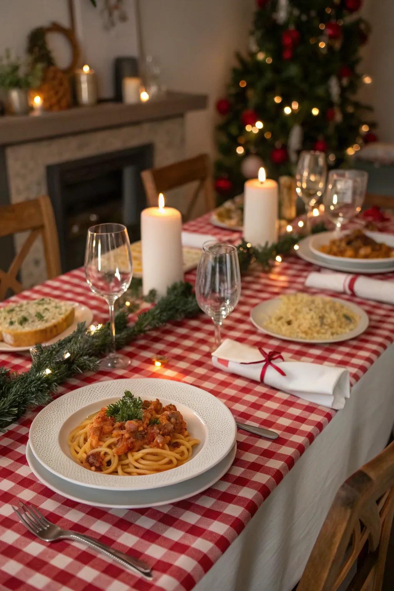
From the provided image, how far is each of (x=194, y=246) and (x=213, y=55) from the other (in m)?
2.71

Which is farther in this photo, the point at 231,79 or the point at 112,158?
the point at 231,79

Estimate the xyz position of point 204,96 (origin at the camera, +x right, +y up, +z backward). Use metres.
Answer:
(0.04, 1.18, -3.71)

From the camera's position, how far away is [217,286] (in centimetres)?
114

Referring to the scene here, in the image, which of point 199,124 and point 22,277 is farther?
point 199,124

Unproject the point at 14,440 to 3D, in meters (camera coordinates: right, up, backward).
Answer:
(-0.28, -0.23, -0.98)

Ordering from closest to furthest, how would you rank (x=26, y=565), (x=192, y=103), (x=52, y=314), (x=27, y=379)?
(x=26, y=565)
(x=27, y=379)
(x=52, y=314)
(x=192, y=103)

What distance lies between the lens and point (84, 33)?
3201 millimetres

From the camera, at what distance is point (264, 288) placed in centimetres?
161

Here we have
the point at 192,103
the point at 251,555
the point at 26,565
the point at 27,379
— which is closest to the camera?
the point at 26,565

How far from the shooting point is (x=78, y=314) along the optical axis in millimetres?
1392

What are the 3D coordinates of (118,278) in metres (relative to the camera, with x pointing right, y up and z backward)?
(-0.15, 0.03, -1.21)

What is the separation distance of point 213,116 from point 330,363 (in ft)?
11.1

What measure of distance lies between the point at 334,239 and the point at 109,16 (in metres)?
2.15

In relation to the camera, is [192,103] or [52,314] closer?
[52,314]

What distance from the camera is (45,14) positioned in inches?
118

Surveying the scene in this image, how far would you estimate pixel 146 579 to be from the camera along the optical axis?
2.33 ft

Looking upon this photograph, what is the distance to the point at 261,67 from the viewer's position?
3979mm

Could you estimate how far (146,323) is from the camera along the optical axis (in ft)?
4.37

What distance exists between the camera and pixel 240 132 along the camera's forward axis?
164 inches

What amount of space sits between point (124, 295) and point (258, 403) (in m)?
0.57

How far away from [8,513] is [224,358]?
49cm

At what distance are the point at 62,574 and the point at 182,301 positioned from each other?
776mm
